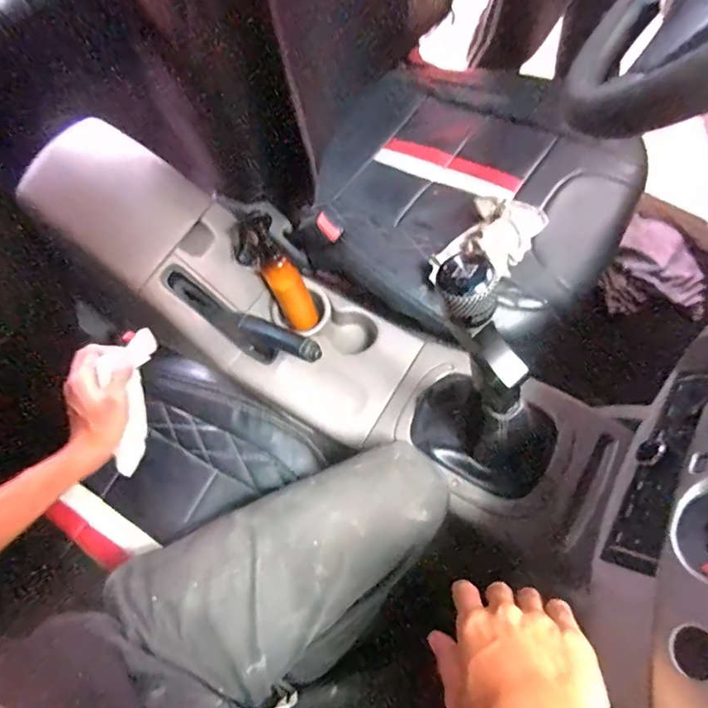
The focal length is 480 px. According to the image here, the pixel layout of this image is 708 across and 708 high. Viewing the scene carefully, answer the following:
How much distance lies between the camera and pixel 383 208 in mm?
770

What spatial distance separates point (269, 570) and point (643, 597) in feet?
1.059

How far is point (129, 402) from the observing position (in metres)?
0.554

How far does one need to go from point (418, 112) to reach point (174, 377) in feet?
2.065

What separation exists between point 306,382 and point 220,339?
14.4cm

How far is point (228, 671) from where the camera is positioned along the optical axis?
0.458 m

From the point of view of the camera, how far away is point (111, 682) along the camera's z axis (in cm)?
41.1

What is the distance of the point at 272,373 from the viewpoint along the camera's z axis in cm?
71.2

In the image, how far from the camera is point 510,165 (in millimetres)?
767

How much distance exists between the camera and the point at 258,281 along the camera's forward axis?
0.724 m

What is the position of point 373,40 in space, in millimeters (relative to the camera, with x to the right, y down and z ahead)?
(31, -534, 815)

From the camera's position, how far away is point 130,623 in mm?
441

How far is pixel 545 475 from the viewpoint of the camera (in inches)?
22.99

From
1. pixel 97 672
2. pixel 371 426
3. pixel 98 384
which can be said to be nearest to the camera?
pixel 97 672

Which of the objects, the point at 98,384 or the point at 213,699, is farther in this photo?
the point at 98,384

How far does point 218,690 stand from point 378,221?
25.07 inches

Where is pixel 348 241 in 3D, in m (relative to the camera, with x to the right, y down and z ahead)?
(-0.010, -0.172, 0.731)

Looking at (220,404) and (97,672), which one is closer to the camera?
(97,672)

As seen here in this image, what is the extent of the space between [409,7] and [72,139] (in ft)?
1.833

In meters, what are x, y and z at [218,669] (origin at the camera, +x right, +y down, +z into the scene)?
(-0.131, 0.304, 0.454)

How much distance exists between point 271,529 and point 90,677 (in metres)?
0.196

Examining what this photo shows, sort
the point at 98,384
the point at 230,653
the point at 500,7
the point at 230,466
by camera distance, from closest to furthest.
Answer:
1. the point at 230,653
2. the point at 98,384
3. the point at 230,466
4. the point at 500,7

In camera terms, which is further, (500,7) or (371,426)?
(500,7)
